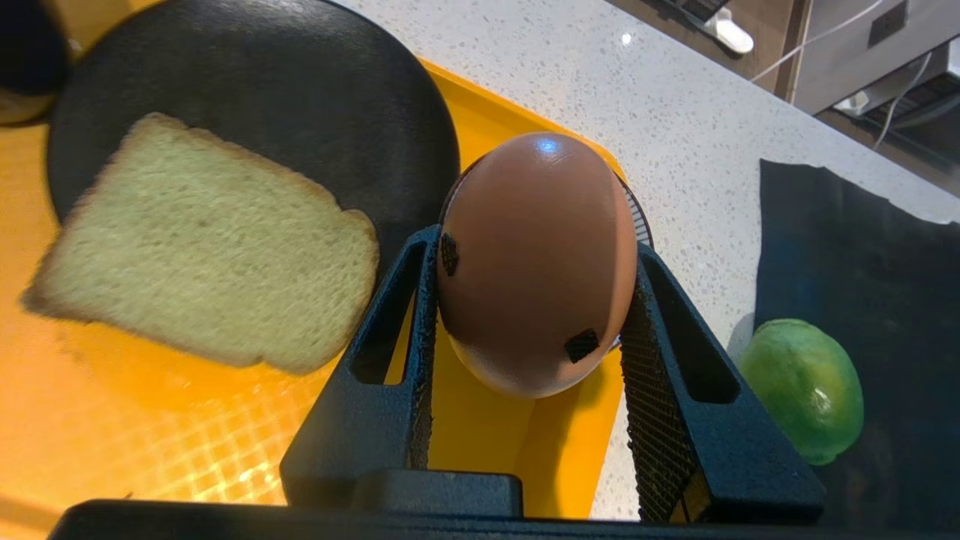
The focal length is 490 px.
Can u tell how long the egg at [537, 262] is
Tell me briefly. I'd say 5.5 centimetres.
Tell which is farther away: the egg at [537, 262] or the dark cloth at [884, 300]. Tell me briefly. The dark cloth, I'd say.
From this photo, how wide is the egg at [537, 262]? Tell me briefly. About 3.9 centimetres, judging by the image.
